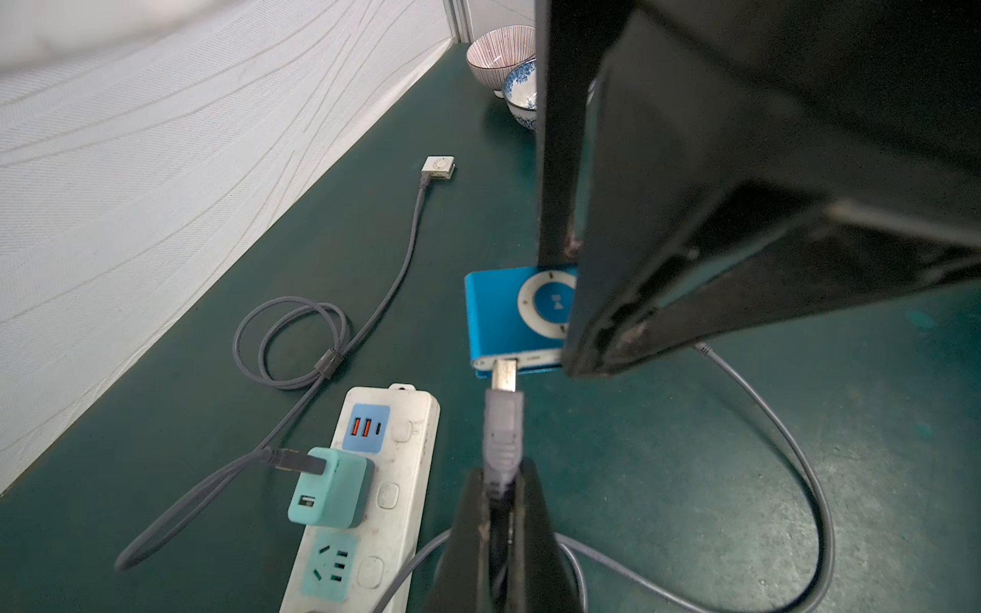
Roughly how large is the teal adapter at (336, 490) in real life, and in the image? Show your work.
True size ≈ 4.5 cm
Endpoints: (298, 481), (366, 498)
Apparent size = sqrt((366 - 298)^2 + (498 - 481)^2) = 70 px
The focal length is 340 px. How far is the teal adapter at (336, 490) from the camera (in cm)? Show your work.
Depth = focal length * true size / apparent size = 340 * 4.5 / 70 = 21.9 cm
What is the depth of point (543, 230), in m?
0.100
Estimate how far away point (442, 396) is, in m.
0.307
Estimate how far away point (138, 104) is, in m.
0.354
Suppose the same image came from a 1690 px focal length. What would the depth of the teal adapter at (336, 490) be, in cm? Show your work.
Depth = focal length * true size / apparent size = 1690 * 4.5 / 70 = 108.6 cm
